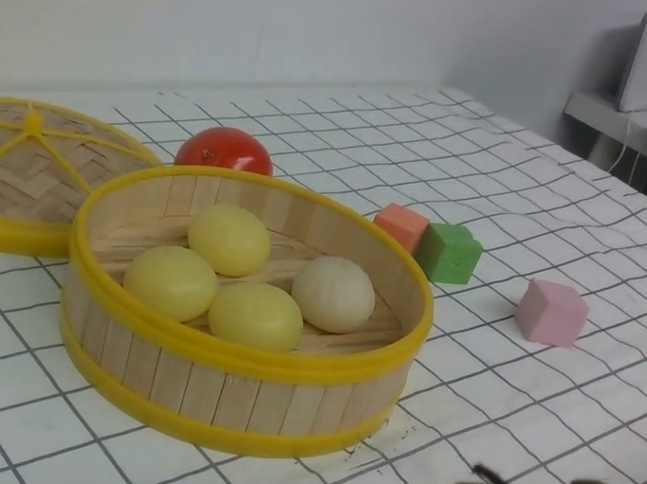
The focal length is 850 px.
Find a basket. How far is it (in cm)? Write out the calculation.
Pixel: (243, 400)
Opposite edges: (69, 270), (414, 356)
Size in the image = √((414 - 69)² + (356 - 270)²) = 356 px
Actual size ≈ 19.5 cm
Distance = focal length · actual size / size in the image = 850 · 19.5 / 356 = 46.6 cm
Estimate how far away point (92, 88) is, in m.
0.849
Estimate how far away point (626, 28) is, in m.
1.331
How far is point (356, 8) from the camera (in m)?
0.980
